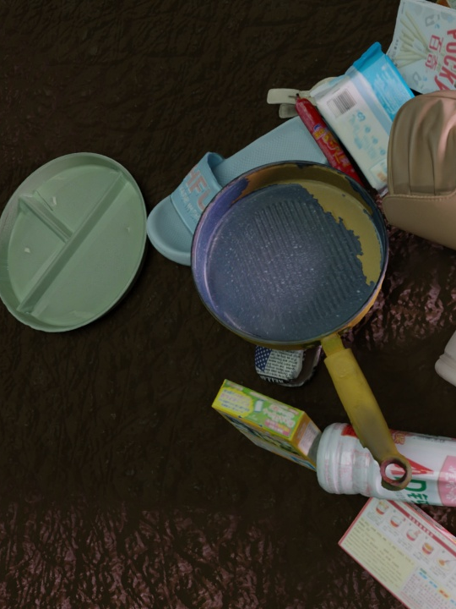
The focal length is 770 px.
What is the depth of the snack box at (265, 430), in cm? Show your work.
Edges: (212, 403), (314, 448)
Physical span parallel to the image plane ≈ 10.9 cm
Apparent span = √((314 − 212)² + (448 − 403)²) = 111 px
Depth = focal length × physical span / apparent span = 770 × 10.9 / 111 = 75.6 cm
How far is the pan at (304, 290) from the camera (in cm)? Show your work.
Edges: (191, 250), (412, 473)
Physical span parallel to the image plane ≈ 29.6 cm
Apparent span = √((412 − 191)² + (473 − 250)²) = 314 px
Depth = focal length × physical span / apparent span = 770 × 29.6 / 314 = 72.6 cm
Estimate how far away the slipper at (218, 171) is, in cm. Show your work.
Edges: (150, 243), (307, 129)
Physical span parallel to the image plane ≈ 21.7 cm
Apparent span = √((307 − 150)² + (243 − 129)²) = 194 px
Depth = focal length × physical span / apparent span = 770 × 21.7 / 194 = 86.1 cm
